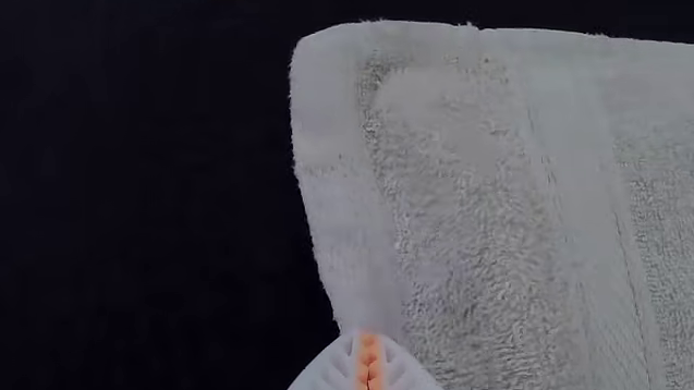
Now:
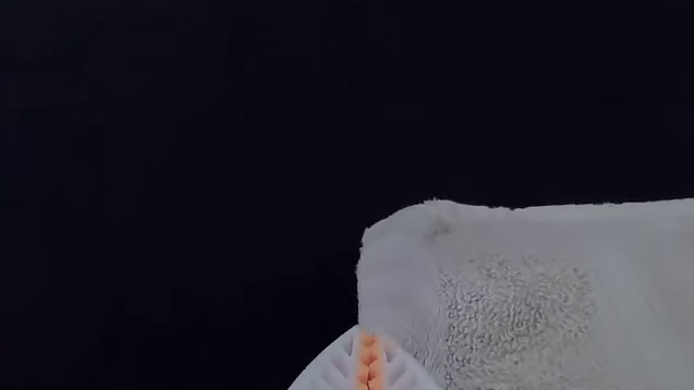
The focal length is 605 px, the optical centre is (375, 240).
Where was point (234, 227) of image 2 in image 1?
out of view
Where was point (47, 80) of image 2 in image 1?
out of view
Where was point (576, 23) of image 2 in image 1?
out of view
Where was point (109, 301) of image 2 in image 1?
out of view
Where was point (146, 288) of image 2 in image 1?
out of view
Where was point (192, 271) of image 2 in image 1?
out of view
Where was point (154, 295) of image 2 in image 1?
out of view
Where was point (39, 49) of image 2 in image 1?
out of view
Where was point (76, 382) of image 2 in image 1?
out of view
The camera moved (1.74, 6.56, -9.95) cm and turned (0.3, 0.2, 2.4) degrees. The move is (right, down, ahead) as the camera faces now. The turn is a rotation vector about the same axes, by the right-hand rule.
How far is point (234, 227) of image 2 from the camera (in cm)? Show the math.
Same point in image 1: out of view, so can't triangulate
Depth by eye ≈ 21.5 cm
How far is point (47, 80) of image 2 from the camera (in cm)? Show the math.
Same point in image 1: out of view, so can't triangulate
Depth by eye ≈ 25.2 cm
